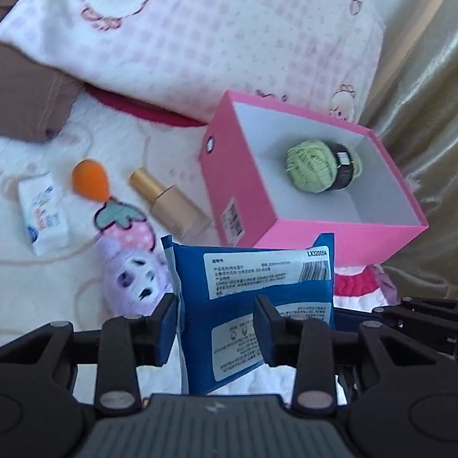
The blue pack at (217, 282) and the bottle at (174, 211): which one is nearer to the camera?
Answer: The blue pack
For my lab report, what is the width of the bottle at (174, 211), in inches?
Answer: 1.6 in
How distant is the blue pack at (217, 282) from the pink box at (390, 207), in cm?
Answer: 43.4 cm
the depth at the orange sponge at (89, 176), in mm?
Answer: 349 mm
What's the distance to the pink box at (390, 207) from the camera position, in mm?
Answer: 480 mm
